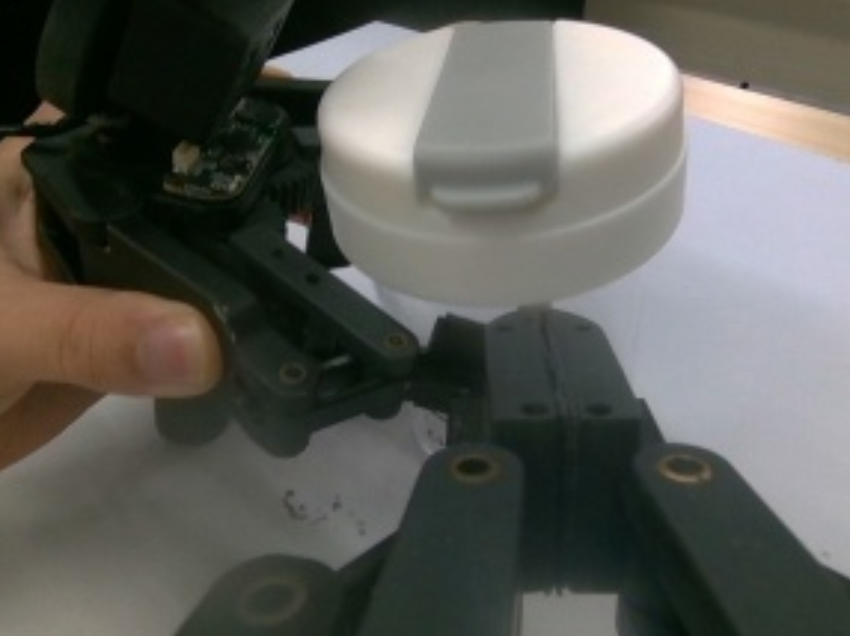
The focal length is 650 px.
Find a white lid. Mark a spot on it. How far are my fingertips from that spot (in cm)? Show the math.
Where the fingertips would meet: at (531, 361), depth ≈ 11.2 cm
White lid: at (500, 126), depth ≈ 11.7 cm
Ahead = object depth − fingertip depth = 11.7 − 11.2 = 0.5 cm
Right of the fingertips ≈ -0.5 cm
Down from the fingertips ≈ -4.2 cm
Distance = √(ahead² + right² + down²) = √(0.5² + (-0.5)² + (-4.2)²) = 4.3 cm
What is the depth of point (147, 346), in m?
0.117
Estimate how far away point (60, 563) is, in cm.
18.8
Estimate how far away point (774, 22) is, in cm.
129.1
